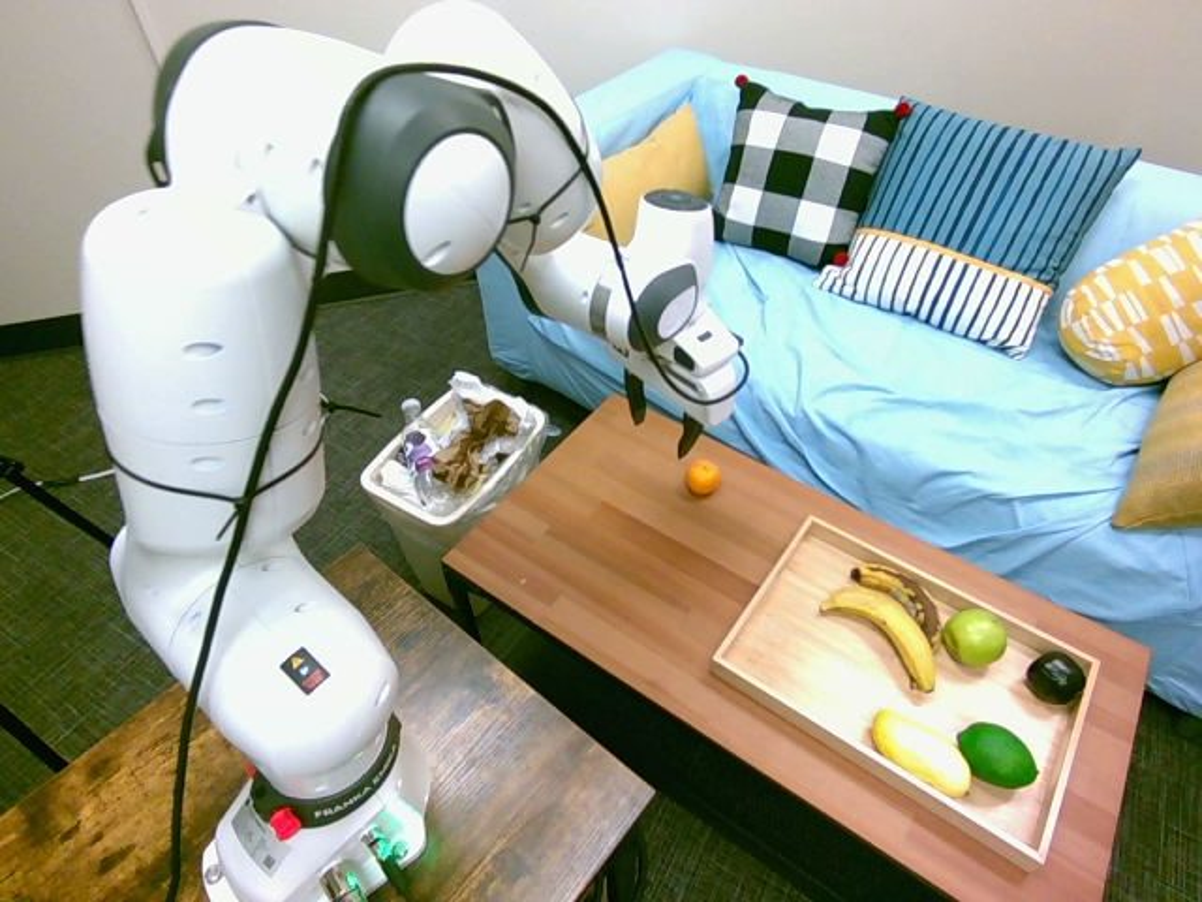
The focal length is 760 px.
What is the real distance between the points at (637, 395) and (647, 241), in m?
0.291
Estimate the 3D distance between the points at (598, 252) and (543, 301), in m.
0.076
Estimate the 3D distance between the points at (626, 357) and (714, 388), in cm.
15.6
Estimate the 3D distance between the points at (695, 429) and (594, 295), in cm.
27.9
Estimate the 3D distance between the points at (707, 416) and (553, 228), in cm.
40.4
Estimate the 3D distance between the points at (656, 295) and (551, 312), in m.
0.122
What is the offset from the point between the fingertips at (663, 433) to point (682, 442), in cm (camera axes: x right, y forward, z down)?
2.0, -4.9, 1.3
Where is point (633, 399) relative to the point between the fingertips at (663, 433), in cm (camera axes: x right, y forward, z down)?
-4.1, -0.5, -4.6
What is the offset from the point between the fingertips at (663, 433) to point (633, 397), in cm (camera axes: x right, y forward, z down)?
-4.1, -0.7, -4.8
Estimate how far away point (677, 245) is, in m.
0.756
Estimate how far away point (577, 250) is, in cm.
76.9
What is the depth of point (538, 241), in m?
0.544
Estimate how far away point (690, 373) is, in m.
0.861
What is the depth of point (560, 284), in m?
0.766
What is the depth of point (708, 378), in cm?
85.4
